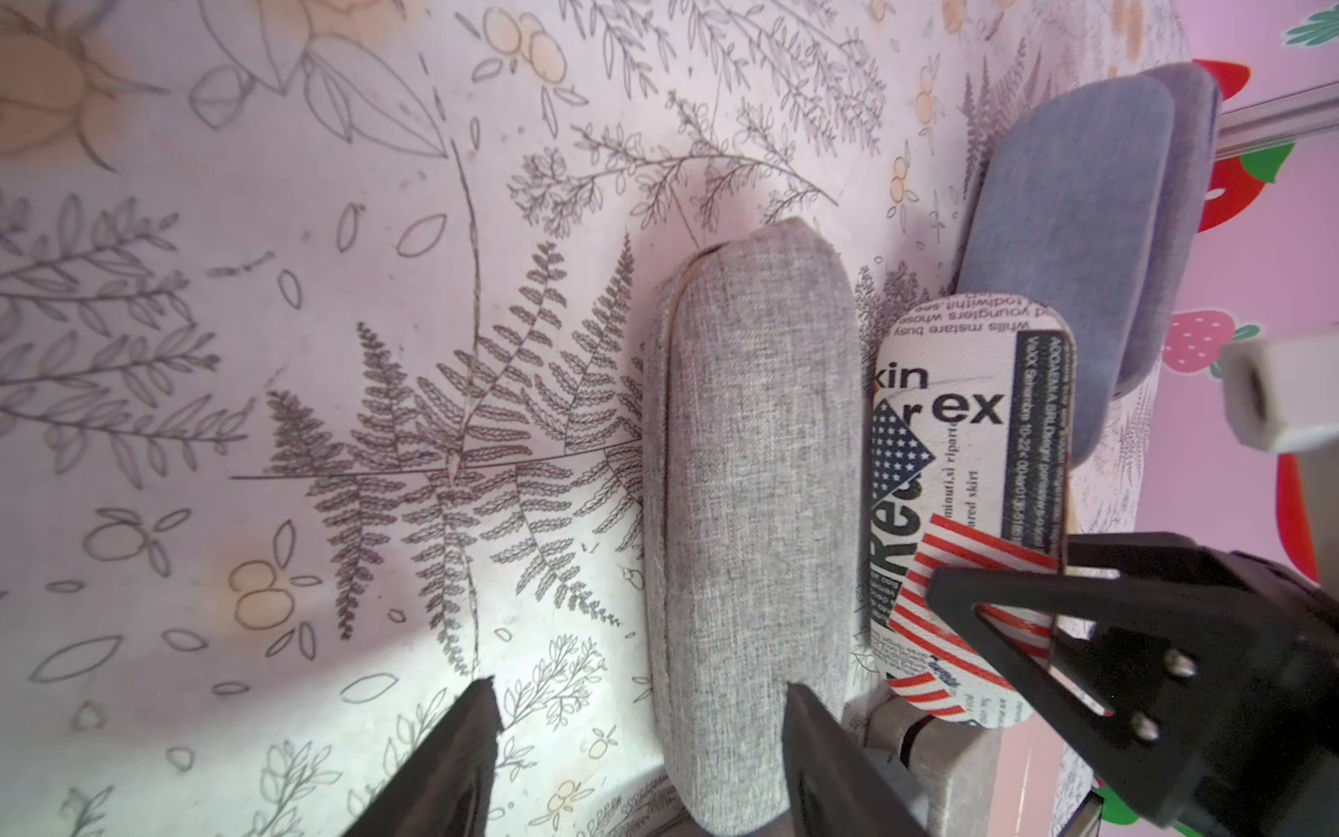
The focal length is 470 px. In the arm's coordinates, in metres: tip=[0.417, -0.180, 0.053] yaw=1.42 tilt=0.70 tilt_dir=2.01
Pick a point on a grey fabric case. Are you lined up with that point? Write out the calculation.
Grey fabric case: pixel (754, 508)
Spot straight below the gripper: (568, 616)
Gap right in the image ≈ 0.037 m
Gap up in the image ≈ 0.030 m
Image right, in the arm's axes = (cos(yaw), sin(yaw)) = (cos(1.42), sin(1.42)) = (0.150, 0.989)
Image up, in the arm's axes = (-sin(yaw), cos(yaw)) = (-0.989, 0.150)
Move = gap right × image right + gap up × image up = 0.037 × (0.150, 0.989) + 0.030 × (-0.989, 0.150) = (-0.024, 0.041) m
Target = tip + move = (0.417, -0.180) + (-0.024, 0.041) = (0.393, -0.139) m
Length of the move = √((-0.024)² + 0.041²) = 0.048 m
Lined up (within 0.02 m)? 0.048 ≥ 0.02, so no
